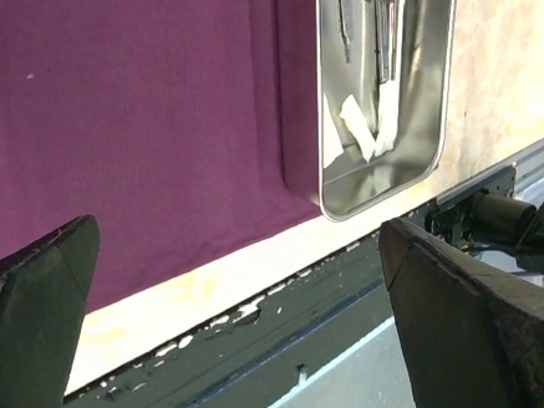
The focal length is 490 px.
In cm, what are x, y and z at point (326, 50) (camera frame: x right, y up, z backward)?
(4.1, 11.7, -36.5)

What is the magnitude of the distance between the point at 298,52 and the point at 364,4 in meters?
0.102

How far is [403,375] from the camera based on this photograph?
62.2 cm

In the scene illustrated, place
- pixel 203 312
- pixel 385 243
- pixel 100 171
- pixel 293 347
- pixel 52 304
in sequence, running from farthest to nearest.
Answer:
pixel 293 347, pixel 203 312, pixel 100 171, pixel 385 243, pixel 52 304

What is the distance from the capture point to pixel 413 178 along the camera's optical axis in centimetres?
42.8

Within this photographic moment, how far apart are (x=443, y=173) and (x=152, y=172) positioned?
1.217 ft

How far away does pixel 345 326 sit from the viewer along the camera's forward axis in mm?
499

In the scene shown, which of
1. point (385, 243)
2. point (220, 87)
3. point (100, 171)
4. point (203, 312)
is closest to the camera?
point (385, 243)

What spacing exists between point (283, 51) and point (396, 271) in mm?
229

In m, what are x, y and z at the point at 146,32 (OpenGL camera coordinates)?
(-0.071, 0.097, -0.265)

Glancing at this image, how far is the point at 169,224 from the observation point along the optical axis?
12.49 inches

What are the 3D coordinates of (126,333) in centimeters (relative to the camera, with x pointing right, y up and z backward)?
(-9.8, -8.7, -32.5)

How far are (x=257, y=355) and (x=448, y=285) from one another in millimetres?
342

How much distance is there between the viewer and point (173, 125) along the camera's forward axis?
296 mm

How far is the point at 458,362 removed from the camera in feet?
0.334

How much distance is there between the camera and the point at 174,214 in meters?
0.317

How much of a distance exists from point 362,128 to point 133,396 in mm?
275

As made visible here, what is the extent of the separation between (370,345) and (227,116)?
1.096 feet

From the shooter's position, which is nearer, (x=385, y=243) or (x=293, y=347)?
(x=385, y=243)

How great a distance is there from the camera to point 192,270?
1.121ft

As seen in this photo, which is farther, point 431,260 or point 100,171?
point 100,171

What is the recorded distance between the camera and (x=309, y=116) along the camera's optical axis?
0.326 m

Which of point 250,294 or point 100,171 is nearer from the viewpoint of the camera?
point 100,171
